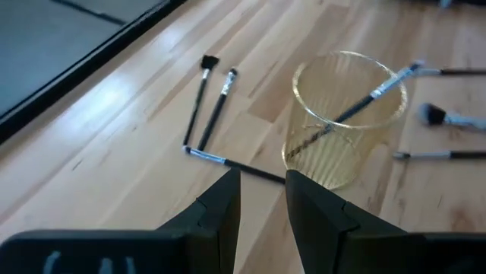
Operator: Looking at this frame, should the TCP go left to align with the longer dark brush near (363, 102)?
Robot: no
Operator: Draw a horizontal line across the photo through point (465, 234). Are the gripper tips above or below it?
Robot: above
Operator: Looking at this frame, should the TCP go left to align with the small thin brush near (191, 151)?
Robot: yes
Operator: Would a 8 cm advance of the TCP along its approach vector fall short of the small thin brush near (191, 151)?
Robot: yes
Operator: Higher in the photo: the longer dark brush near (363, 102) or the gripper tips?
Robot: the longer dark brush near (363, 102)
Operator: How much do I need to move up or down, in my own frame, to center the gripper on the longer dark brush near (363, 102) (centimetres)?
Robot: up: 1.9 cm
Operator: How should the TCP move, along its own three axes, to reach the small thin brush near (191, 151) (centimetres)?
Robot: left: 6.8 cm, then down: 4.8 cm, then forward: 14.7 cm
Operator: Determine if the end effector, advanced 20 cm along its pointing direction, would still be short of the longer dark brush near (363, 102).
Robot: no
